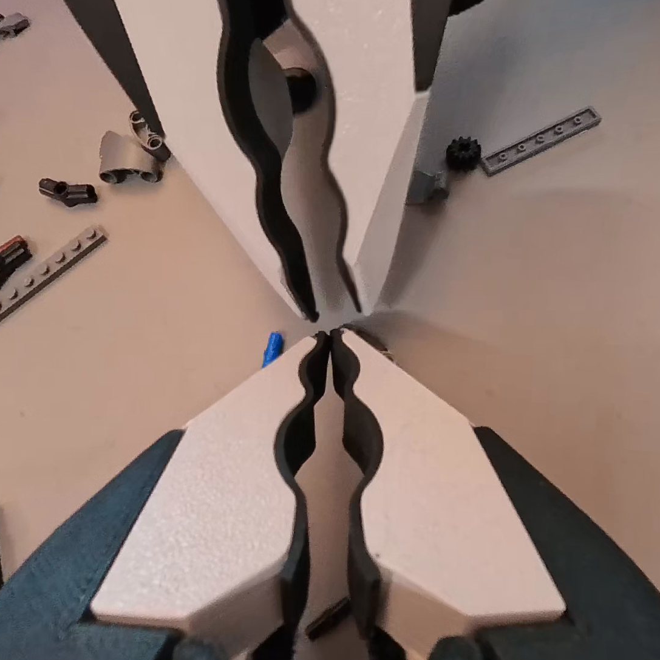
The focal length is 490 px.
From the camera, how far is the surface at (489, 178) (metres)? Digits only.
0.200
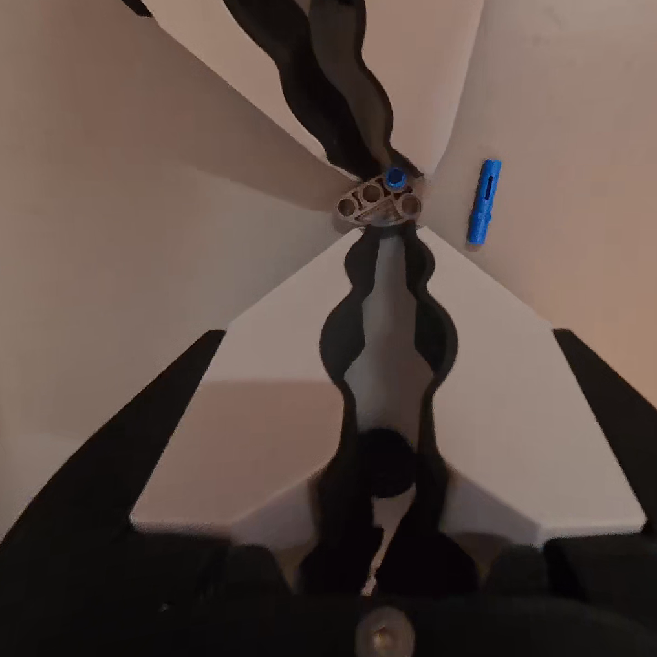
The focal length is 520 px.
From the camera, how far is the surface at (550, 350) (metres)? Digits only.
0.087
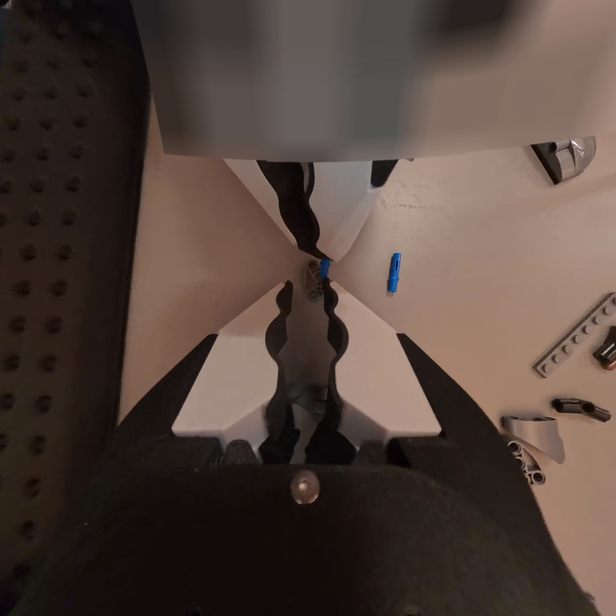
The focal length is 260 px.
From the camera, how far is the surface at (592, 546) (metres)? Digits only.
0.137
